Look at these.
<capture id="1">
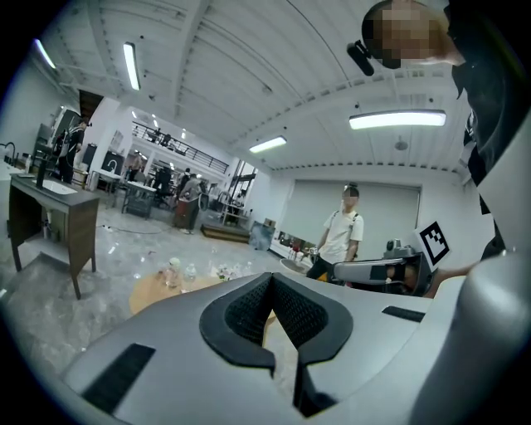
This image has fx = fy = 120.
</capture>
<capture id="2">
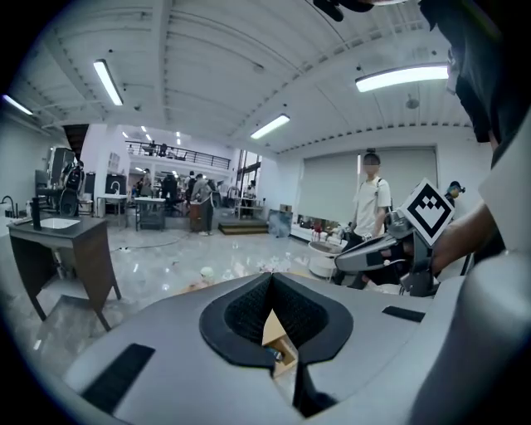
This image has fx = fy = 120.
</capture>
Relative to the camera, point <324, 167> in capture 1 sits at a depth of 3.26 m.
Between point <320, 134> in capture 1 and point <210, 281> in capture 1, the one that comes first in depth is point <210, 281> in capture 1.
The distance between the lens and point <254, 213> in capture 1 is 4.94 m.
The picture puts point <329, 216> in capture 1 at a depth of 3.18 m.
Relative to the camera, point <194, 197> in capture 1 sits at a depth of 2.83 m.
